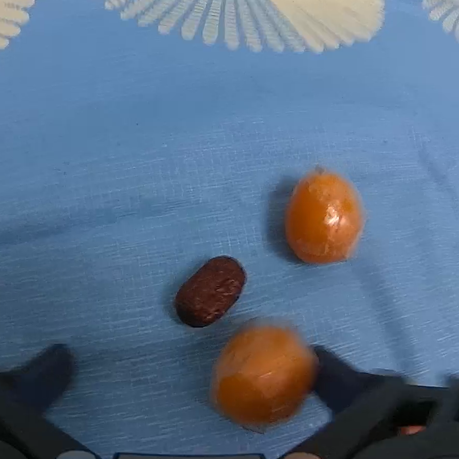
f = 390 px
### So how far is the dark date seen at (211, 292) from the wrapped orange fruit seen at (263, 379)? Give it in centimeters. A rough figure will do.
About 4 cm

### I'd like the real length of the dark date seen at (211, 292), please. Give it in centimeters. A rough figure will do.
About 3 cm

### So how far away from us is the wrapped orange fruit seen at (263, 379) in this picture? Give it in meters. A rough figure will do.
About 0.12 m

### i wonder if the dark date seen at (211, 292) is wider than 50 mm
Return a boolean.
False

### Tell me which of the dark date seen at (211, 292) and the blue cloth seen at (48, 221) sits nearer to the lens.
The dark date

